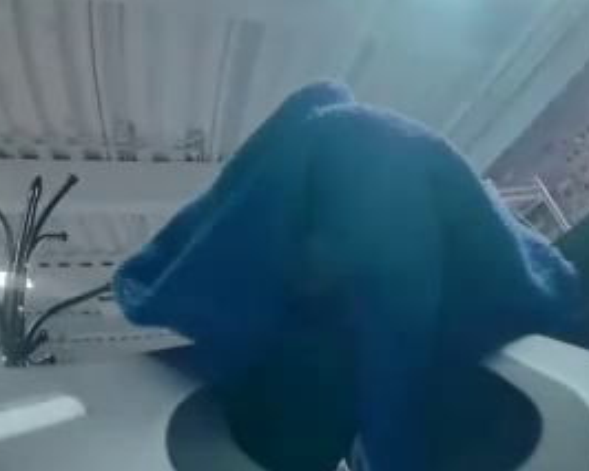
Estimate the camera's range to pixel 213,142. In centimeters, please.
255.0
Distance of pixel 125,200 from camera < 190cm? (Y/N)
N.
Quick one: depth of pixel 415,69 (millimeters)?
2131
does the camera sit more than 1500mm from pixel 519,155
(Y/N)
Y.
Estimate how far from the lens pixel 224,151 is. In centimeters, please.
266.7
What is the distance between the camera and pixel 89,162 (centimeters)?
248.2
